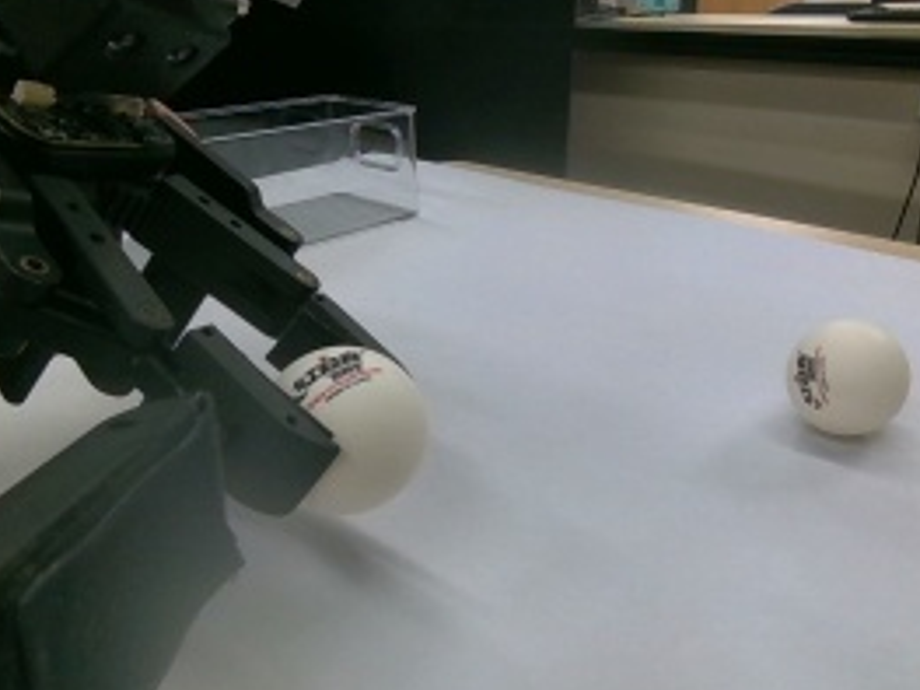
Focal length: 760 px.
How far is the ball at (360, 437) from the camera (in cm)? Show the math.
Real size: about 3.7 cm
Edge pixels: (345, 348), (373, 506)
Size in pixels = sqrt((373 - 345)^2 + (506 - 348)^2) = 160 px
Distance = focal length * real size / size in pixels = 760 * 3.7 / 160 = 17.6 cm
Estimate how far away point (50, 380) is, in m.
0.315
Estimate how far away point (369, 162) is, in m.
0.486
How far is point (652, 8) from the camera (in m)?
2.072
